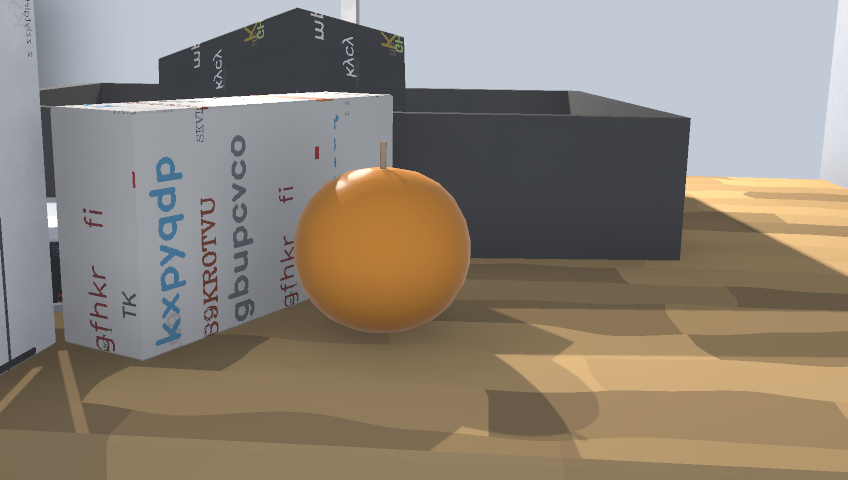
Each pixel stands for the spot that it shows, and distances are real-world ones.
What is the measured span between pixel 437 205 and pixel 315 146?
0.259 ft

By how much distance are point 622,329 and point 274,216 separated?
0.479ft

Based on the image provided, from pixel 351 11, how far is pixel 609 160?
2810 mm

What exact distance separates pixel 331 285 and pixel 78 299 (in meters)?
0.09

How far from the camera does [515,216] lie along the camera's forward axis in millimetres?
481

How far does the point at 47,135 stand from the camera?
0.47 metres

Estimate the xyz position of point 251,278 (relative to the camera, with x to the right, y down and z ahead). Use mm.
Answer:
(-68, 15, 363)

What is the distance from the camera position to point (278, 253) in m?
0.38

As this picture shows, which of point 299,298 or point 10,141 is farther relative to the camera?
point 299,298

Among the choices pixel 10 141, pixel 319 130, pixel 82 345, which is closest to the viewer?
pixel 10 141

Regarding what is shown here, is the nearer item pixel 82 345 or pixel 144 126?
pixel 144 126

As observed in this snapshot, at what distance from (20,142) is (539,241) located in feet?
0.87

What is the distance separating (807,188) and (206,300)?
0.58 m

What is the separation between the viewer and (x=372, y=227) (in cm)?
32.4

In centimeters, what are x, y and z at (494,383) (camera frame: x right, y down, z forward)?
(2.3, 4.7, 30.4)

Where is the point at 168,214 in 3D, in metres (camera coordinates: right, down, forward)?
(-0.089, -0.009, 0.320)

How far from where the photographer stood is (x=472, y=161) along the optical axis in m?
0.47

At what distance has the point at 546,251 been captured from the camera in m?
0.48

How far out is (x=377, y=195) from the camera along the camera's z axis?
329mm

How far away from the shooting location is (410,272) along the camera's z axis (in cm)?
32.6

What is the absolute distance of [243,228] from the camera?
355 millimetres

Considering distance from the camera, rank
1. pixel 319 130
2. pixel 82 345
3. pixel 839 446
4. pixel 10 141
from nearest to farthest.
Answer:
pixel 839 446
pixel 10 141
pixel 82 345
pixel 319 130
